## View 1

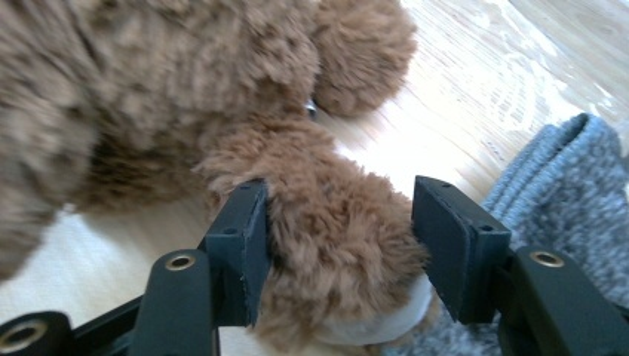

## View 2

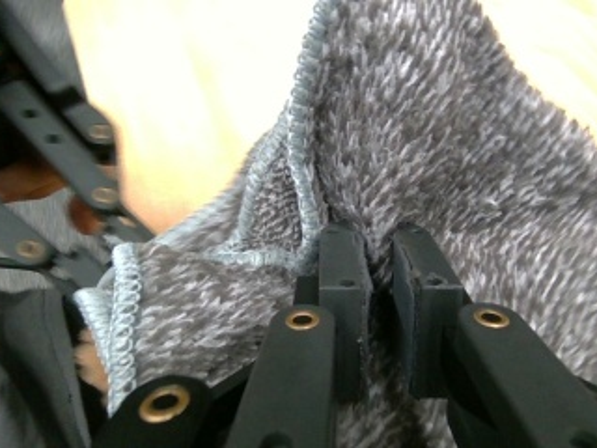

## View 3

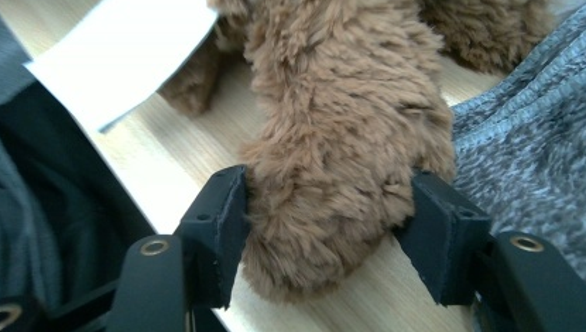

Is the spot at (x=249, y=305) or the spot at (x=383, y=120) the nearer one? The spot at (x=383, y=120)
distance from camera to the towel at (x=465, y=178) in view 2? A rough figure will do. 5in
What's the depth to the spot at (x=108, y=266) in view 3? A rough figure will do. 8in
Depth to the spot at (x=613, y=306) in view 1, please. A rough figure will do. 2in
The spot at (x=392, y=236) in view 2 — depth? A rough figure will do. 4in
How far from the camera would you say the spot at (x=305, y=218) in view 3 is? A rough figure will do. 3in
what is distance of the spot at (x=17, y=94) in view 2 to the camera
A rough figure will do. 5in
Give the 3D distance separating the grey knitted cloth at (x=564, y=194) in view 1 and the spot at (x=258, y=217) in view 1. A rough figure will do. 6in
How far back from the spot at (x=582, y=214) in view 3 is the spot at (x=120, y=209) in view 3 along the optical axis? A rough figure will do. 5in
